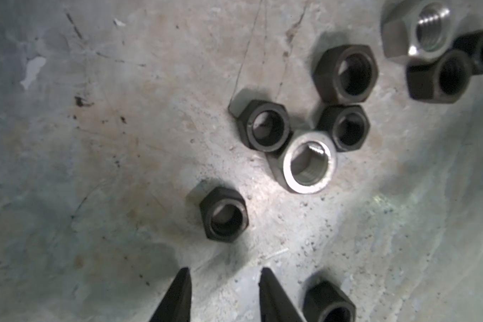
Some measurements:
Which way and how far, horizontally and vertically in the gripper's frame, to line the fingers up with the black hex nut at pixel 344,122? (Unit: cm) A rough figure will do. Move 5 cm right and 5 cm up.
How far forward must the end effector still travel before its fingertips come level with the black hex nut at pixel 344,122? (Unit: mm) The black hex nut at pixel 344,122: 34 mm.
